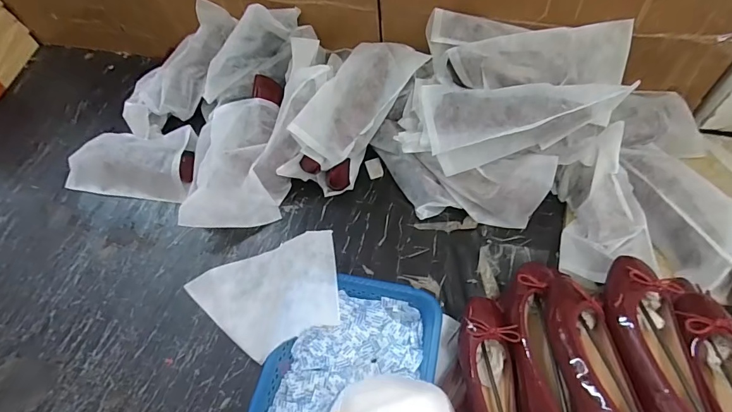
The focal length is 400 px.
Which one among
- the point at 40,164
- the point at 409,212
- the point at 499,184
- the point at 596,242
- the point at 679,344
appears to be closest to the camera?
the point at 679,344

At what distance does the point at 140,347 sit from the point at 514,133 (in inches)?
28.78

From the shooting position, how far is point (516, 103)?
0.616 m

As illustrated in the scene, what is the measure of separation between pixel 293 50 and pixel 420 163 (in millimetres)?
334

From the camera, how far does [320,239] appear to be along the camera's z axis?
0.678 meters

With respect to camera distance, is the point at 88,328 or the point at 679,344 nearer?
the point at 679,344

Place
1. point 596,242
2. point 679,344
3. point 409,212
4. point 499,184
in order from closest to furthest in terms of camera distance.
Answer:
point 679,344 → point 596,242 → point 499,184 → point 409,212

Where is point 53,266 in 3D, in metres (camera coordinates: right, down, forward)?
(-0.631, 0.122, 0.798)

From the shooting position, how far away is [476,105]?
0.657 m

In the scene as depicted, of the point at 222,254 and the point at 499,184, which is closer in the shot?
the point at 499,184

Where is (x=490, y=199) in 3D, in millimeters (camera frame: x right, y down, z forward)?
(217, -10, 691)

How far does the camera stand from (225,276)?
2.260 ft

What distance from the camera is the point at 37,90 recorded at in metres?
1.065

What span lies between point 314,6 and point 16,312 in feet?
2.784

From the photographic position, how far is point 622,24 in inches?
25.11

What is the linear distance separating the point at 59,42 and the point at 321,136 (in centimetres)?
98.2

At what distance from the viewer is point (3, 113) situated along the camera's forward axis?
102.6 cm

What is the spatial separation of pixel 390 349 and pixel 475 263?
213mm

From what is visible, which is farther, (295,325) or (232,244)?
(232,244)

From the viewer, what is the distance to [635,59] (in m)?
0.722

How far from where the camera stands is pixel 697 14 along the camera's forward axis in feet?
2.003

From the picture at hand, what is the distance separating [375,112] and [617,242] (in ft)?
1.512

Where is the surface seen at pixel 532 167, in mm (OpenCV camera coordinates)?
(286, -66, 678)
